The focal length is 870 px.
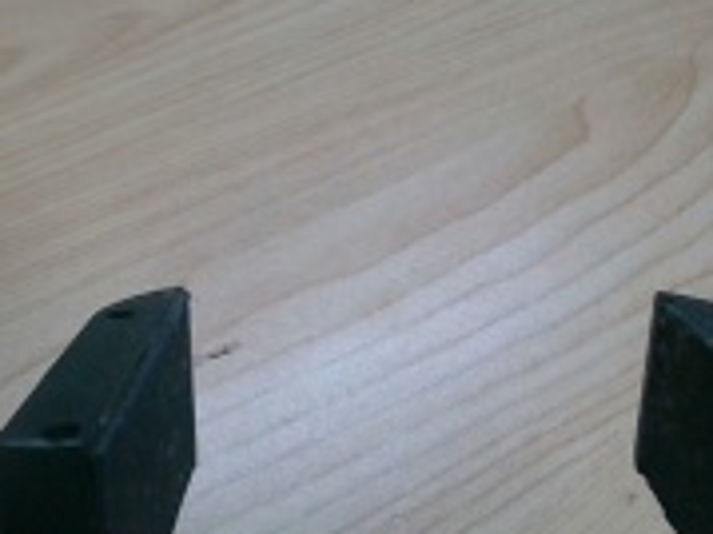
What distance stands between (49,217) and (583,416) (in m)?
0.134

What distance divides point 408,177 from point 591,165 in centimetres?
5.4

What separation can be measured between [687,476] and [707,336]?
15mm

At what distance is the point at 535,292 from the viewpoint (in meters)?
0.214

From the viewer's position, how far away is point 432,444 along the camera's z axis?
0.604 feet

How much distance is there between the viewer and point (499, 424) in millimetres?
190

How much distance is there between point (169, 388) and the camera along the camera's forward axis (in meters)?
0.091

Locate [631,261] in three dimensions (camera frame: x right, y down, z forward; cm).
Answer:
(7.1, -0.1, 22.5)

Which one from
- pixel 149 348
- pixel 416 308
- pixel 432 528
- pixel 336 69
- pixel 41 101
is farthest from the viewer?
pixel 336 69

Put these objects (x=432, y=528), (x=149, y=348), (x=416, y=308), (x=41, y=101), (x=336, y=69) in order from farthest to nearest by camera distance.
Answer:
(x=336, y=69) > (x=41, y=101) > (x=416, y=308) > (x=432, y=528) > (x=149, y=348)

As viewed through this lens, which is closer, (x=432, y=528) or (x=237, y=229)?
(x=432, y=528)

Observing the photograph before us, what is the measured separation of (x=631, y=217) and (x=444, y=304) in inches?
2.51

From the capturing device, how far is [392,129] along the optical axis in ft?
0.793

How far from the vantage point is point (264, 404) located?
0.184 m

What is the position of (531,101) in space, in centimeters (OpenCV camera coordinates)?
(5.2, -4.8, 25.8)

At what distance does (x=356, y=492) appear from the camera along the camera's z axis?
175 millimetres

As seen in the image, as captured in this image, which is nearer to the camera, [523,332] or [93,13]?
[523,332]

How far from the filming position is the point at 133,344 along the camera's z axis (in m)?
0.087

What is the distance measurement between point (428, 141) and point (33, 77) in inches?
4.30

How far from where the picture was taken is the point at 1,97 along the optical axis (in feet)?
0.749

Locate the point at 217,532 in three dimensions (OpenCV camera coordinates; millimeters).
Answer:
(-27, 52, 165)

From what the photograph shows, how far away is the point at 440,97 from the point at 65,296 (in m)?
0.122

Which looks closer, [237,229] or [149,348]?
[149,348]
